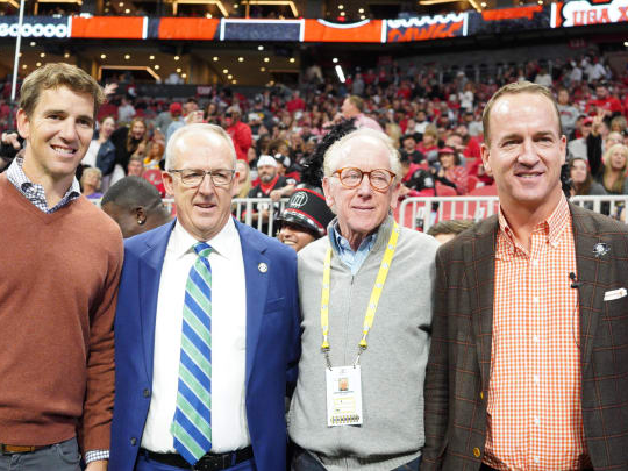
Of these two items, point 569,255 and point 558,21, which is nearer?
point 569,255

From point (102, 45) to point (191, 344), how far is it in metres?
34.6

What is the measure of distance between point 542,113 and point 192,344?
1354 mm

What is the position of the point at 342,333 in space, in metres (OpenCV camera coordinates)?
(0.10, 0.33, 2.42)

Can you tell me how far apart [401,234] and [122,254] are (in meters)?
1.02

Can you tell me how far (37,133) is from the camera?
2.34m

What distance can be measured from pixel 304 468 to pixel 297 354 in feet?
1.35

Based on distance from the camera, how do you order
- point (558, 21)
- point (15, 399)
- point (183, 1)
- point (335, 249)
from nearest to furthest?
point (15, 399), point (335, 249), point (558, 21), point (183, 1)

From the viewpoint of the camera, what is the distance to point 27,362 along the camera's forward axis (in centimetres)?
218

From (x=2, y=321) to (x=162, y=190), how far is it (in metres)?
6.93

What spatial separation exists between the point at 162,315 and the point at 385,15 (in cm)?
3404

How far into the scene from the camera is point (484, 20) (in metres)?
29.0

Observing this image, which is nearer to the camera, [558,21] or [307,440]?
[307,440]

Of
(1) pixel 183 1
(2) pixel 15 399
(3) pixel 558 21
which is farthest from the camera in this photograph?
(1) pixel 183 1

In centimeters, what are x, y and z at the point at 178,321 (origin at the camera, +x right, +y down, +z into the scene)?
(-47, 30, 245)

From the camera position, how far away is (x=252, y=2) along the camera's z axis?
3632 centimetres

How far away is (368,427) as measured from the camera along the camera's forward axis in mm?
2307

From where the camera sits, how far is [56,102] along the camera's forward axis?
7.69 feet

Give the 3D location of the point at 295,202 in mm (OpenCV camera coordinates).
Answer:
(-100, -179, 3934)

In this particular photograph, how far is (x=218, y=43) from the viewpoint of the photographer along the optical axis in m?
34.1

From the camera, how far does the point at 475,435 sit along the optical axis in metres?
2.22

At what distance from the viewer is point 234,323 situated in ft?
8.16

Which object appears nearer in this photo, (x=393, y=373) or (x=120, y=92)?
(x=393, y=373)
